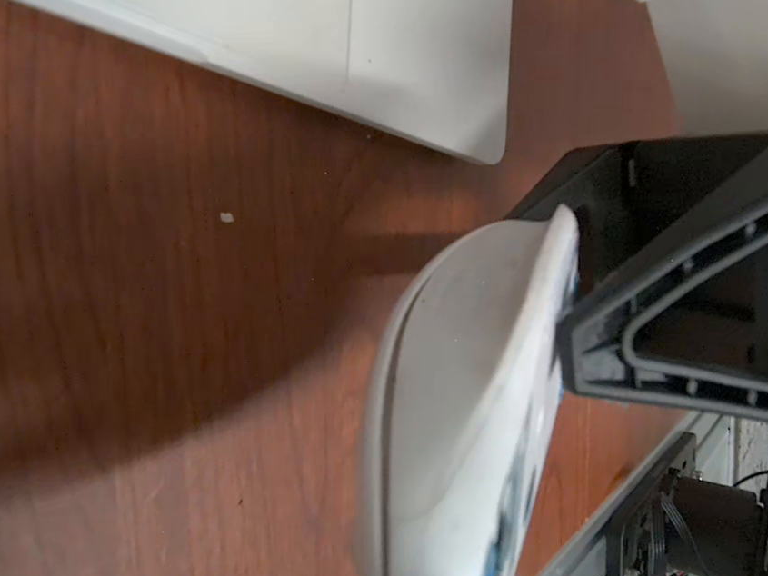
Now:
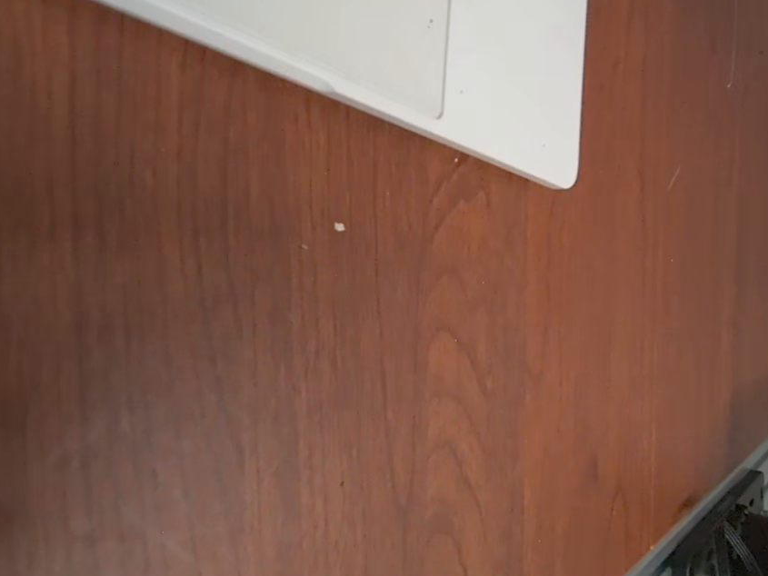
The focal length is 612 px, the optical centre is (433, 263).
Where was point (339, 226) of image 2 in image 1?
[226, 217]
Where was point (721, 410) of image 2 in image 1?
hidden
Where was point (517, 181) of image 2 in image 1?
[440, 158]
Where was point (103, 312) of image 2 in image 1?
out of view
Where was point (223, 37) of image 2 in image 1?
out of view
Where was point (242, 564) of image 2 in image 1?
out of view
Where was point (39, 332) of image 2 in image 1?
out of view
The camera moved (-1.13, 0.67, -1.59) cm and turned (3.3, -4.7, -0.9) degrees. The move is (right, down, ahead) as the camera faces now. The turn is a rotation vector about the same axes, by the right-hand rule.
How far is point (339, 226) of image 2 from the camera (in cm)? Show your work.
Match in image 1: (226, 217)
Lens distortion: small
With the camera's turn undone = (226, 217) rotated by (-3.3, 4.7, 0.9) degrees = (281, 250)
Parallax in x = 281 - 339 = -58 px
Pixels from centre = 281 - 433 = -152 px
Depth = (focal length * move right - pixels from centre * move ahead) / parallax = (612 * (-1.13) - (-152) * (-1.59)) / (-58) = (-691.56 - 241.68) / (-58) = -933.24 / (-58) = 16.1 cm
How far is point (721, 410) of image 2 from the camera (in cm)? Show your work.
Match in image 1: hidden, so can't triangulate
Depth by eye ~ 44.7 cm
